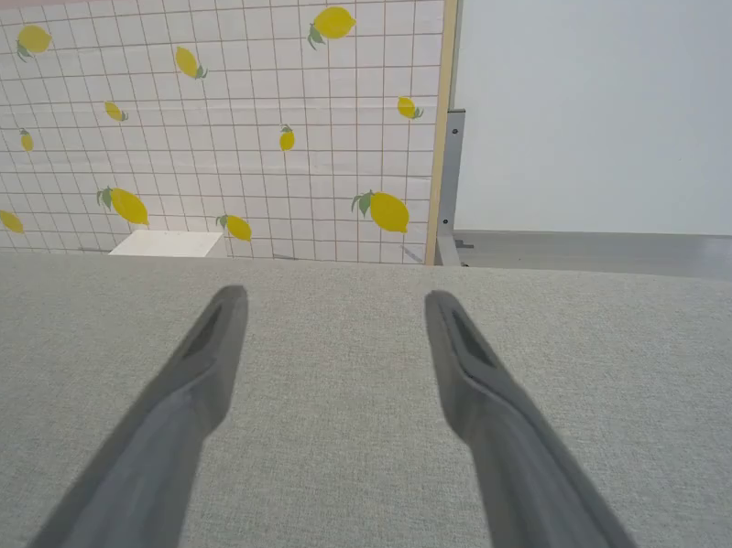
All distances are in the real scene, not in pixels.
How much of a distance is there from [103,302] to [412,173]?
0.65 meters

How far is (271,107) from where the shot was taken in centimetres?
84.2

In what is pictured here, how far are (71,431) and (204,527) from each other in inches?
4.56

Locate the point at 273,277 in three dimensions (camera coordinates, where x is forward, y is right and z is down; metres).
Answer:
(0.433, -0.089, 0.003)

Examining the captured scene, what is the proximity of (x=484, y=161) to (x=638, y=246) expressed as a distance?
433mm

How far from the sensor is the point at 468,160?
3.446 feet

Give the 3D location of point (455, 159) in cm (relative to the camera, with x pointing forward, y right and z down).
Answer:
(103.4, 20.3, -25.9)

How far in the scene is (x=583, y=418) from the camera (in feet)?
0.95

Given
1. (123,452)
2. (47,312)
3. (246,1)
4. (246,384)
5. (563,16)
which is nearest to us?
(123,452)

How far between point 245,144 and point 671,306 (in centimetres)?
74.8

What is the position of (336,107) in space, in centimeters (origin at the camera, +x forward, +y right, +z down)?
(83.6, -5.3, -31.3)

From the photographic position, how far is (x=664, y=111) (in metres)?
0.97

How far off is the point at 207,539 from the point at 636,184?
3.709 feet

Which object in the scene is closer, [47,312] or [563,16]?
[47,312]

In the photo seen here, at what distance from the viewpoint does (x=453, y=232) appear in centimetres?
114.8

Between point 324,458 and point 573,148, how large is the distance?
0.98m

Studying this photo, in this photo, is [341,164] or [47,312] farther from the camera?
[341,164]

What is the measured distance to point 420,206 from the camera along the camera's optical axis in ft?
3.04

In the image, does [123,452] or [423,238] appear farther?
[423,238]

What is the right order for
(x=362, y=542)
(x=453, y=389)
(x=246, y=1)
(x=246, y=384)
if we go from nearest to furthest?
(x=453, y=389)
(x=362, y=542)
(x=246, y=384)
(x=246, y=1)

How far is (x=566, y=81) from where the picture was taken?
95.0 centimetres

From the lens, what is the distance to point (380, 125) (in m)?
0.85

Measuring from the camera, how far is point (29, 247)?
1.05 metres
